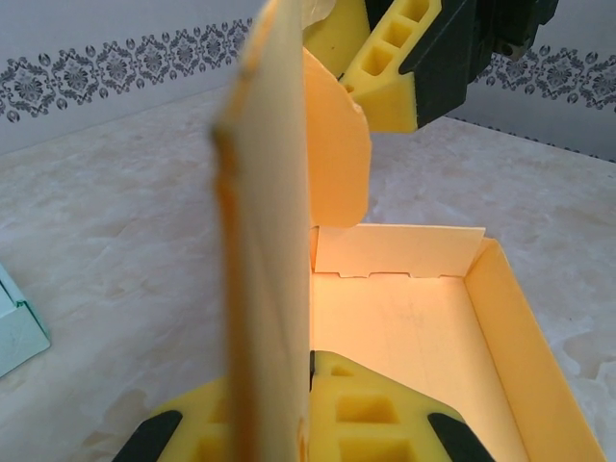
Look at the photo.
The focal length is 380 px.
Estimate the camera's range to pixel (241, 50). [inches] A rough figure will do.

27 inches

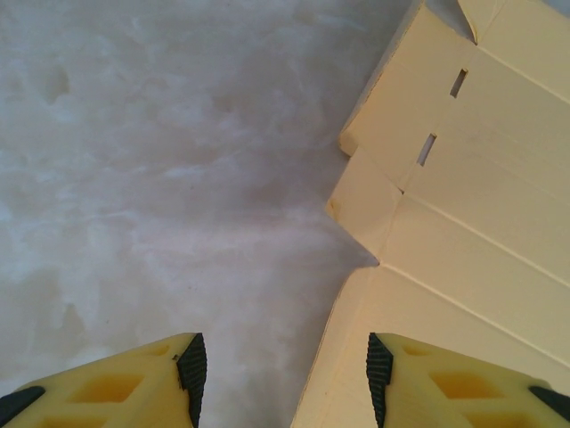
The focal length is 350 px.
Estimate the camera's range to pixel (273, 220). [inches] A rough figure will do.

7 inches

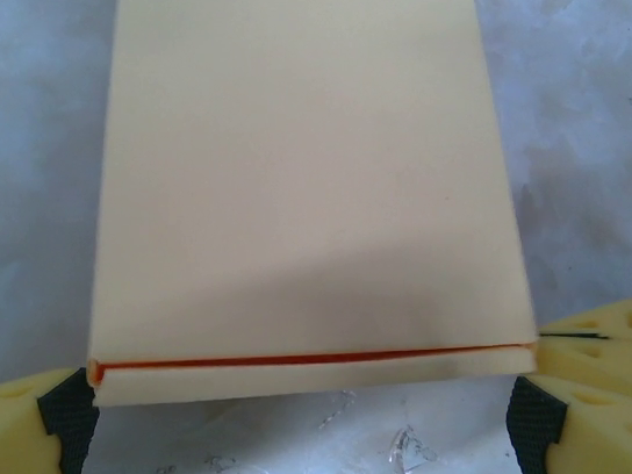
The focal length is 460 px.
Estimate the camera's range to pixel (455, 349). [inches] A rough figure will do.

4 inches

